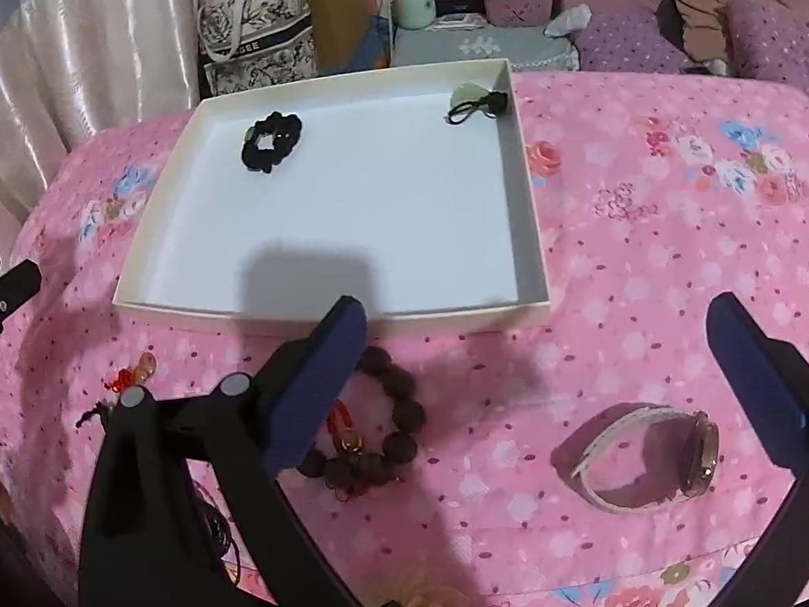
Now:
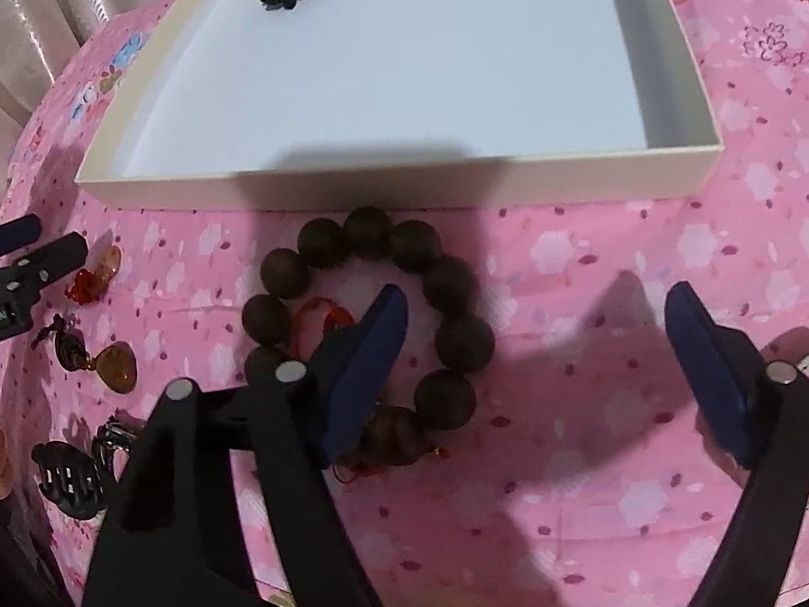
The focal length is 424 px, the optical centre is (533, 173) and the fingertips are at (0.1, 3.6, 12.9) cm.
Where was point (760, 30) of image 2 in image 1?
[612, 191]
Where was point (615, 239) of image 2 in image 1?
[495, 354]
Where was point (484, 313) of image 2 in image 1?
[419, 399]
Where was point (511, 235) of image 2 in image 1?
[433, 353]
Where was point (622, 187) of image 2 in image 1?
[497, 324]
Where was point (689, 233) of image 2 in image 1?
[542, 348]
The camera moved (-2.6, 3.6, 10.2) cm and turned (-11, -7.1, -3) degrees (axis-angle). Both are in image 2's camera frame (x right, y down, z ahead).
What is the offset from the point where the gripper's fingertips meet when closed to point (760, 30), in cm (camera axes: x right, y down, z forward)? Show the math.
In image 1: (612, 191)
Lens distortion: too large to triangulate
Depth by eye ~ 19.7 cm
Right of the camera ~ 12.3 cm
Down from the camera ~ -7.8 cm
Offset = (right, down, depth) - fingertips = (12.3, -7.8, 19.7) - (0.1, 3.6, 12.9) = (12.2, -11.4, 6.8) cm
Between the fingers? no
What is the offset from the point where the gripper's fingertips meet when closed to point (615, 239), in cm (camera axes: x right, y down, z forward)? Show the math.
In image 1: (495, 354)
Lens distortion: too large to triangulate
Depth by eye ~ 15.0 cm
Right of the camera = (x - centre x) * depth / focal length = (615 - 533) * 15.0 / 424 = 2.9 cm
Down from the camera = (y - centre y) * depth / focal length = (239 - 173) * 15.0 / 424 = 2.3 cm
Offset = (right, down, depth) - fingertips = (2.9, 2.3, 15.0) - (0.1, 3.6, 12.9) = (2.8, -1.3, 2.1) cm
Between the fingers? no
